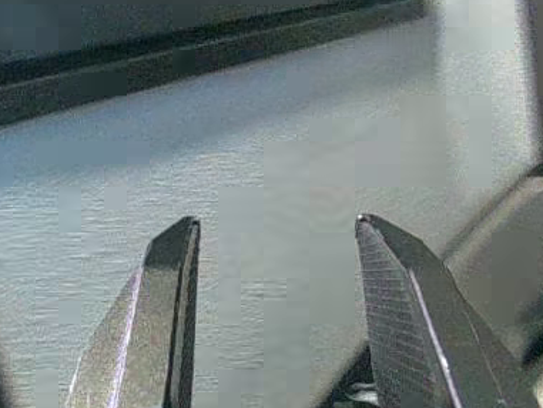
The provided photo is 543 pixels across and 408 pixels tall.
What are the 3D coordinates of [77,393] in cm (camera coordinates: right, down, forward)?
(-2.4, 2.3, 7.1)

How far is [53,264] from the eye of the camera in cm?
36.8

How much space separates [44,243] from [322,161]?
0.284m

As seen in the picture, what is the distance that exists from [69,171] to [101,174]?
2.5 cm

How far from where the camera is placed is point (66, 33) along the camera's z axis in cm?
37.5

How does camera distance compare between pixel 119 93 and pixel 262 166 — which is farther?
pixel 262 166

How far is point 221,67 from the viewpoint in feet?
1.539

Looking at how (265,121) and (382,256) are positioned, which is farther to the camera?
(265,121)

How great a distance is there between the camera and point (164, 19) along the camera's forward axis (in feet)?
1.459

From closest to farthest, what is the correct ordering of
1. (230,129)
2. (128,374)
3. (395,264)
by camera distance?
(128,374), (395,264), (230,129)

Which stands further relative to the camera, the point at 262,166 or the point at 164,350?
the point at 262,166

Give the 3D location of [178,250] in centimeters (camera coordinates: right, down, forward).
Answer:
(-1.5, 0.7, 9.3)

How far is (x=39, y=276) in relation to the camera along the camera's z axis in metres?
0.360

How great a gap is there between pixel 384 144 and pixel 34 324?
40.1 centimetres

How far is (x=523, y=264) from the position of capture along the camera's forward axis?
44.9 cm

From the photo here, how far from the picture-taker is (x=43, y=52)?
1.183 ft

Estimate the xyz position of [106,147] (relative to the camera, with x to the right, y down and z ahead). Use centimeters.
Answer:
(-11.4, -3.9, 39.2)

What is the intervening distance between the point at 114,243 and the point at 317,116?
24.3cm

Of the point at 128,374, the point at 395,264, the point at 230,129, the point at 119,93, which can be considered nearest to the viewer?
the point at 128,374

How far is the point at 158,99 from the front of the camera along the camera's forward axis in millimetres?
424

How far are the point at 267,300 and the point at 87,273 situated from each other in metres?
0.177

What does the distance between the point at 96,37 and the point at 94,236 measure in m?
0.140

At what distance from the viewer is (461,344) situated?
0.259 ft
